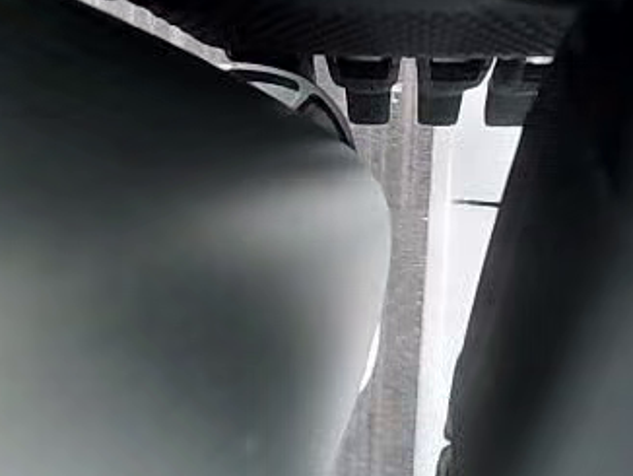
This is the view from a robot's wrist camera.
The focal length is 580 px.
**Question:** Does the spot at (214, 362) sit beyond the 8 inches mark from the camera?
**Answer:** no

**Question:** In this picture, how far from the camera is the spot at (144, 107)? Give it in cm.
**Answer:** roughly 8.3 centimeters

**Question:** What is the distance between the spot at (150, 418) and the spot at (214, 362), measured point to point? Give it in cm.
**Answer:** roughly 1.1 centimeters

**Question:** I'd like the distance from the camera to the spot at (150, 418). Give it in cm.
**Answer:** roughly 7.0 centimeters

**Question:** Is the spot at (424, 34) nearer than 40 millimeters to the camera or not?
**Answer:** no

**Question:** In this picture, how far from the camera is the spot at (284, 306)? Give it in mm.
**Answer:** roughly 93 millimeters

